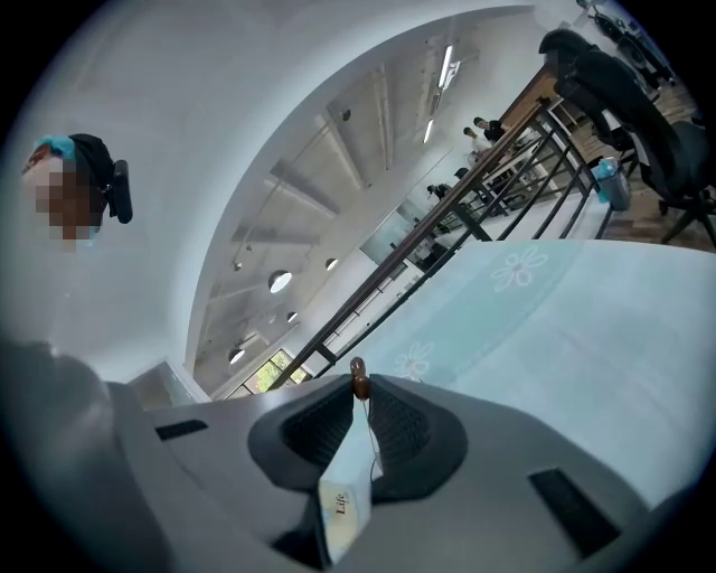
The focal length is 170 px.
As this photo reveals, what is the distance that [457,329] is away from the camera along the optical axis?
377 millimetres

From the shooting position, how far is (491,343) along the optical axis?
0.259 m

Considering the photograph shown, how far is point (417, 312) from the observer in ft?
2.119

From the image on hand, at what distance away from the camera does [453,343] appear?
1.151 ft

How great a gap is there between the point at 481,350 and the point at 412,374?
0.594ft

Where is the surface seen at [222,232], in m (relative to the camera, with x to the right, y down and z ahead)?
(-1.169, -0.484, 1.160)

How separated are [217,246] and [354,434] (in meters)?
1.696

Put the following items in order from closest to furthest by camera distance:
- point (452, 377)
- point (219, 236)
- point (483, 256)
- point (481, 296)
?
point (452, 377)
point (481, 296)
point (483, 256)
point (219, 236)

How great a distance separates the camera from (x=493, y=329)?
0.276m

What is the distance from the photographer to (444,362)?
0.328m

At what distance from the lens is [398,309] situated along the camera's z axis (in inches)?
34.90

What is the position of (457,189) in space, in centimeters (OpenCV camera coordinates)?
(54.8, -56.3, 79.9)

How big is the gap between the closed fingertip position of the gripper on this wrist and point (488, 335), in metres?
0.314

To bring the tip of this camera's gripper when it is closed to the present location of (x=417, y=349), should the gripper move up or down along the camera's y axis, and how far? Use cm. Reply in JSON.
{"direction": "down", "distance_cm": 11.9}

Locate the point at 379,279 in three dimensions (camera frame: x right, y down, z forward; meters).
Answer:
(0.119, -0.060, 1.011)

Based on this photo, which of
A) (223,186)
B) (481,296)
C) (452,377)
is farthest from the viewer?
(223,186)

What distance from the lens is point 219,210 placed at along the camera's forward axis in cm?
105.7

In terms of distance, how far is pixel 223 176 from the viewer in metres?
0.998

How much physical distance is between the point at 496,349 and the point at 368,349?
0.610 meters

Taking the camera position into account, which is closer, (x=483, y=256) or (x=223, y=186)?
(x=483, y=256)

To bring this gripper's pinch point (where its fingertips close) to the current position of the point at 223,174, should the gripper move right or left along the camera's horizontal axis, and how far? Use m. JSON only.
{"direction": "left", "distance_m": 1.110}

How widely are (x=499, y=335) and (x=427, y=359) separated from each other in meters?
0.180

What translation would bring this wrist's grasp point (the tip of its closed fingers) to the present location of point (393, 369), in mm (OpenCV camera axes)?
(106, 189, 367)

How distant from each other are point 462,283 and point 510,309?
25.7cm

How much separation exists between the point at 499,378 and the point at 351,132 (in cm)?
468.1

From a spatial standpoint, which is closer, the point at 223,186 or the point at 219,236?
the point at 223,186
